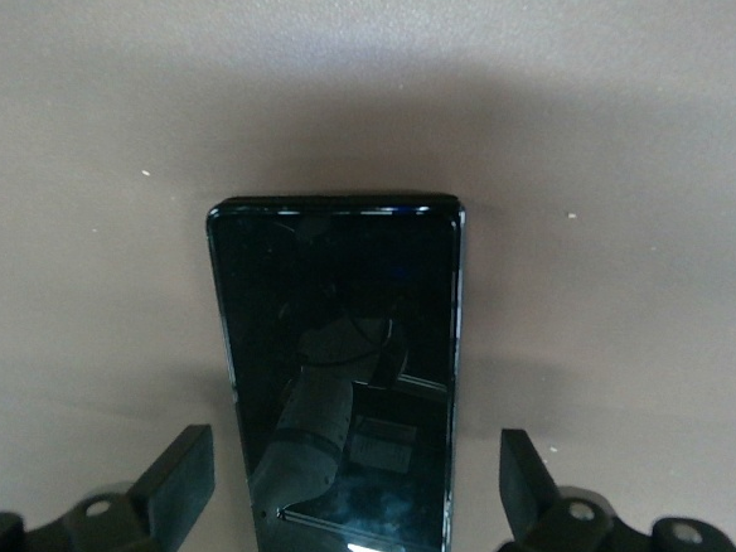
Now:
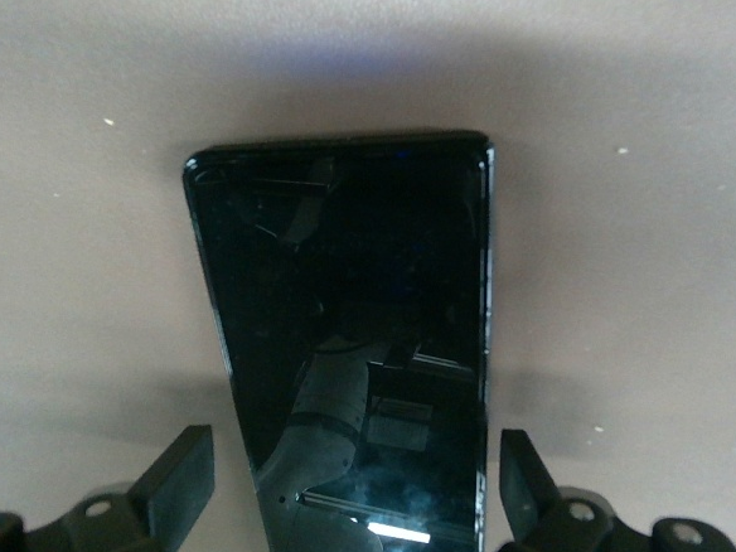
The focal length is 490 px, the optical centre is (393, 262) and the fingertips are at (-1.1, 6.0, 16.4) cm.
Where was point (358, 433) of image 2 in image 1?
[341, 451]
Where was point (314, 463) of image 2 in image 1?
[296, 479]
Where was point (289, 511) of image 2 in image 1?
[269, 526]
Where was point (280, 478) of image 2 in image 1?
[263, 492]
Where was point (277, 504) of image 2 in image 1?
[259, 518]
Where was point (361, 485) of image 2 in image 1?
[341, 505]
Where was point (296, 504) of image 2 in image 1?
[277, 520]
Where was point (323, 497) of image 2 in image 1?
[302, 516]
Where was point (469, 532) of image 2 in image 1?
out of view
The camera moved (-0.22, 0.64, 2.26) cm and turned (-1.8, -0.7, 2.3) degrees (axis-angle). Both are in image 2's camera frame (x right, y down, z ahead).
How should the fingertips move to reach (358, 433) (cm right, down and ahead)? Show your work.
Same point in image 1: (341, 451)
Lens distortion: small
Corrected for the turn = (341, 451) rotated by (1.8, 0.7, -2.3) degrees = (355, 435)
Disparity in x = 355 - 358 = -3 px, too small to triangulate
Depth: about 13.8 cm
Right of the camera = (x - centre x) * depth / focal length = (358 - 393) * 13.8 / 490 = -1.0 cm
Down from the camera = (y - centre y) * depth / focal length = (433 - 262) * 13.8 / 490 = 4.8 cm
Offset = (right, down, depth) - fingertips = (-1.0, 4.8, 13.8) - (-1.1, 6.0, 16.4) = (0.1, -1.2, -2.6) cm
Between the fingers? maybe
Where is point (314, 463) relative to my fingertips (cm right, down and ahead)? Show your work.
Same point in image 1: (296, 479)
Lens distortion: small
Corrected for the turn = (296, 479) rotated by (1.8, 0.7, -2.3) degrees = (312, 464)
Disparity in x = 312 - 314 = -2 px, too small to triangulate
Depth: about 14.4 cm
Right of the camera = (x - centre x) * depth / focal length = (314 - 393) * 14.4 / 490 = -2.3 cm
Down from the camera = (y - centre y) * depth / focal length = (463 - 262) * 14.4 / 490 = 5.9 cm
Offset = (right, down, depth) - fingertips = (-2.3, 5.9, 14.4) - (-1.1, 6.0, 16.4) = (-1.2, -0.1, -2.0) cm
Between the fingers? yes
